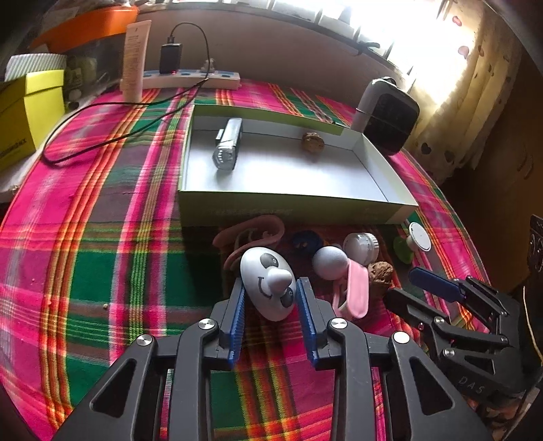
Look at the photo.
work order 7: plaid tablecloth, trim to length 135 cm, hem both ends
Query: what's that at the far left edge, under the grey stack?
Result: a yellow box
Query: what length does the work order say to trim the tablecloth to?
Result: 135 cm
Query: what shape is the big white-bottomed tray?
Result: it's a shallow rectangle with rounded corners.
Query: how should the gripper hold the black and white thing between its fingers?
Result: gently, without squeezing hard
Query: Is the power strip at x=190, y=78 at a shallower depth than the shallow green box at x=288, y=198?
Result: No.
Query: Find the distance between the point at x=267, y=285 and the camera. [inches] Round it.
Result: 4 inches.
